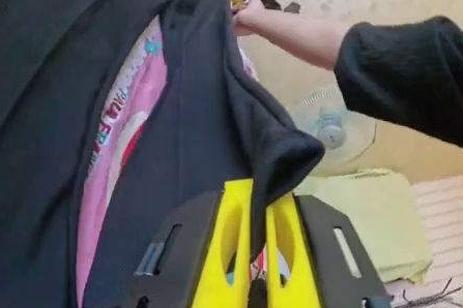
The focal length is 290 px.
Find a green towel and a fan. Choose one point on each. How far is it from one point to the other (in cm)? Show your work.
Green towel: at (381, 206), depth ≈ 241.4 cm
Fan: at (322, 114), depth ≈ 143.5 cm
Difference across the image ≈ 89.8 cm
Depth difference = 241.4 - 143.5 = 97.9 cm
Total distance = sqrt(difference across the image^2 + depth difference^2) = sqrt(89.8^2 + 97.9^2) = 132.8 cm
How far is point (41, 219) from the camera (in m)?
0.235
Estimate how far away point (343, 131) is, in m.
1.421
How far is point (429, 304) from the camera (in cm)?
205.4
